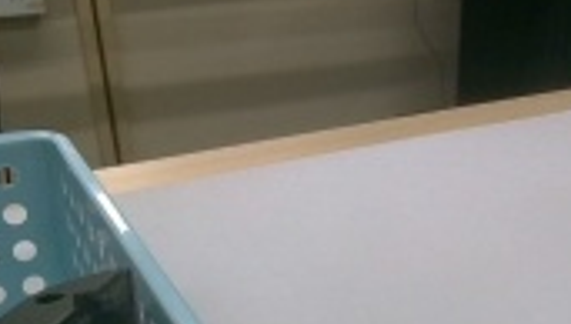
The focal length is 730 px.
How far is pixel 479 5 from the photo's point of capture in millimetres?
1545

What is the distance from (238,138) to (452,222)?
1324mm

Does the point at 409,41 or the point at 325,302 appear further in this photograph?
the point at 409,41

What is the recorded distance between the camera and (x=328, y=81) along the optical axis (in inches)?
69.46

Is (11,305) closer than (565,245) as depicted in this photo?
Yes

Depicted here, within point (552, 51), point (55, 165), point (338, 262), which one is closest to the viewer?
point (55, 165)

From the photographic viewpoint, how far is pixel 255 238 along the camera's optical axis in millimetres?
397

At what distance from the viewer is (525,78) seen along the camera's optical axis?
5.151 feet

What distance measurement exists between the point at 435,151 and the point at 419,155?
0.044 ft

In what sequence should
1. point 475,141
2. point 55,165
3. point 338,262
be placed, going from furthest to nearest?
point 475,141 > point 338,262 > point 55,165

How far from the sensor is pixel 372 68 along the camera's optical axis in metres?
1.803

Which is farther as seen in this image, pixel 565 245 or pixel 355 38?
pixel 355 38

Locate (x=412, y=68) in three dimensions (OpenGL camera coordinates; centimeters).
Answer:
(32.6, 23.7, -185.4)

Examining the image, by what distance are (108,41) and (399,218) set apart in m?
1.216

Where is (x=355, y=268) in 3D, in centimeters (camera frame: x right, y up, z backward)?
(3.6, -5.4, -36.2)

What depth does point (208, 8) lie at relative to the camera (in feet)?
5.240

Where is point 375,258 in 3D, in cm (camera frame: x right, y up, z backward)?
(4.7, -5.0, -37.1)

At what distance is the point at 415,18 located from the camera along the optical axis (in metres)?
1.811

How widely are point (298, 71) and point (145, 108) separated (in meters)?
0.354

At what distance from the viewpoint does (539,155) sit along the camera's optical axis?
497 mm

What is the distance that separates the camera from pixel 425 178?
464mm

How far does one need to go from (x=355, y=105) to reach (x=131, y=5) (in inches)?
22.39

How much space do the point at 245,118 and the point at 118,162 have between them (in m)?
0.291
